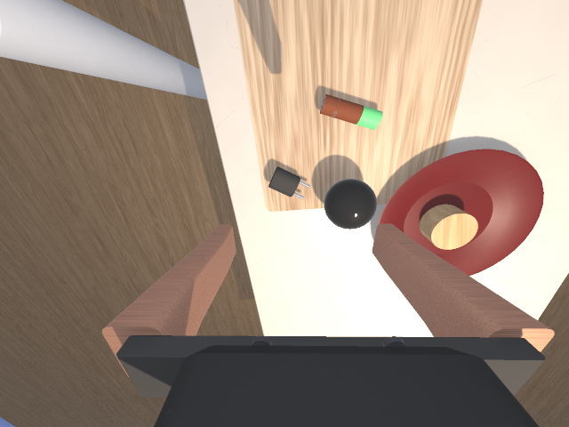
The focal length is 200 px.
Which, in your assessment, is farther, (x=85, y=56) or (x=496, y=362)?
(x=85, y=56)

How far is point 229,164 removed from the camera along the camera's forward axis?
0.284 meters

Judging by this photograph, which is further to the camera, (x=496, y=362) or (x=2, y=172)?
(x=2, y=172)

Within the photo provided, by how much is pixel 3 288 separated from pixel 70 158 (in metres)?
1.482

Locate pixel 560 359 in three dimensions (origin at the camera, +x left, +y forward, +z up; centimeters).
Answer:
(-212.6, 151.8, -112.6)

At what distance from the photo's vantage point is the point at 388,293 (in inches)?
14.61

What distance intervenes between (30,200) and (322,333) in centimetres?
181.3

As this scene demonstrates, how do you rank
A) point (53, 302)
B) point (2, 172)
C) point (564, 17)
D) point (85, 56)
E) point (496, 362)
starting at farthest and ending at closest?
1. point (53, 302)
2. point (2, 172)
3. point (85, 56)
4. point (564, 17)
5. point (496, 362)

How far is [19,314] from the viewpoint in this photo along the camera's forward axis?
169.3 centimetres

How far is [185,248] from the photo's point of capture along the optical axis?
50.16 inches

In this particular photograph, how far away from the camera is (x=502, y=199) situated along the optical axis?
0.274 metres

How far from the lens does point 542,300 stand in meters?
0.356

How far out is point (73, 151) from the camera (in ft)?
3.414

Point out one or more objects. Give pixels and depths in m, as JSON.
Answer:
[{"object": "battery", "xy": [350, 112], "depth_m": 0.227}, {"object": "ball", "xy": [350, 204], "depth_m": 0.231}, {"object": "plug", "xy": [286, 182], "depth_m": 0.266}, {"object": "cylinder", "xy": [448, 227], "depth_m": 0.267}, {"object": "plate", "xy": [477, 192], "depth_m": 0.275}]

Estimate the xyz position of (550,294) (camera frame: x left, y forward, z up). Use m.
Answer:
(-0.471, 0.349, -0.142)

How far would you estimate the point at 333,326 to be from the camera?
1.385ft

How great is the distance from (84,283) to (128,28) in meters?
1.682

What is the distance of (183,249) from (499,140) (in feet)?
4.665
